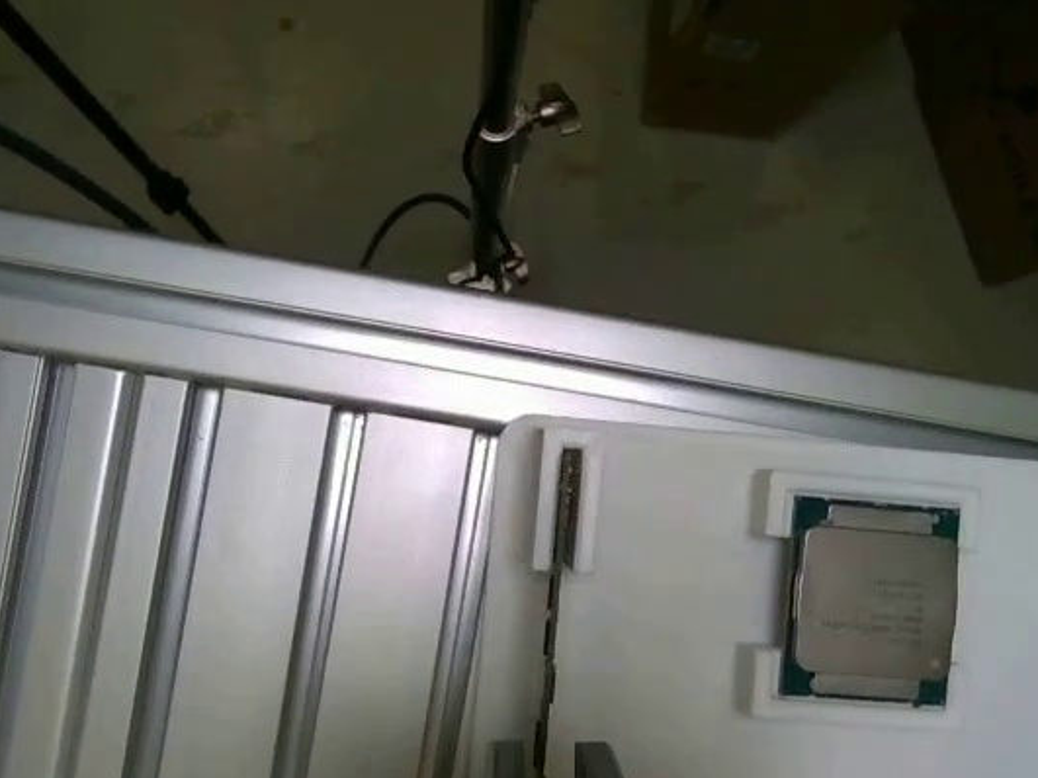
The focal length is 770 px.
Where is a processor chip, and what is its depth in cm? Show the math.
Position in the image: (872, 610)
Endpoints: (864, 699), (880, 504)
Apparent size = sqrt((880 - 864)**2 + (699 - 504)**2) = 196 px
True size ~ 5.1 cm
Depth = focal length * true size / apparent size = 770 * 5.1 / 196 = 20.0 cm
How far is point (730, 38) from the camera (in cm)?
86.6
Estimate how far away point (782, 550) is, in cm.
20.9
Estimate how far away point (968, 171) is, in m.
1.072
